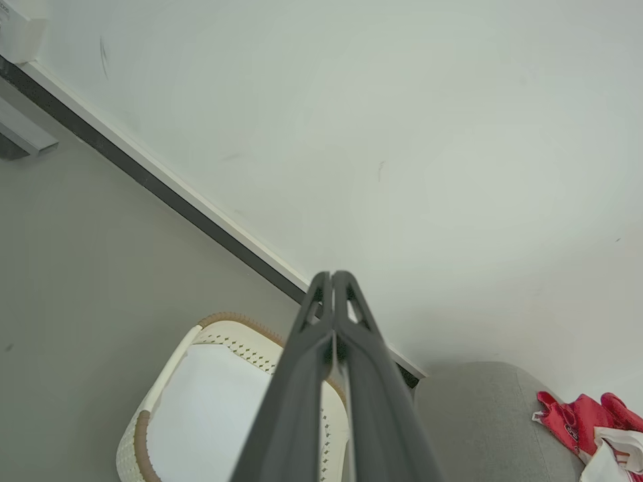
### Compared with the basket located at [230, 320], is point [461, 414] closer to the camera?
nope

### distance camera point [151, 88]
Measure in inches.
The depth is 22.7 in.

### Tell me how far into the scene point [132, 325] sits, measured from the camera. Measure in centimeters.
Roughly 51.0 cm.

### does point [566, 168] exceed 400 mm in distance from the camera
yep

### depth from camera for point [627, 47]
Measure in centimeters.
About 43.8 cm.

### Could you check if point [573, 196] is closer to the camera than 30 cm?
nope

